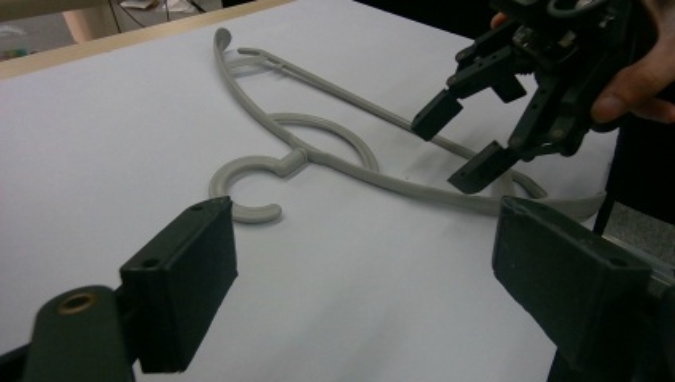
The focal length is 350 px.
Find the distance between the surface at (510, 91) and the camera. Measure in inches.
10.4in, roughly.

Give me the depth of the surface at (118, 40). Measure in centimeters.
The depth is 45.5cm.

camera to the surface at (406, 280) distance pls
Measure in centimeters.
Somewhere near 21.5cm.

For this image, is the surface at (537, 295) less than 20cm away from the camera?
yes

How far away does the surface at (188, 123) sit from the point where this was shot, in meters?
I'd say 0.309m.

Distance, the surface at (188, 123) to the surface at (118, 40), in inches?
Looks like 10.1in.

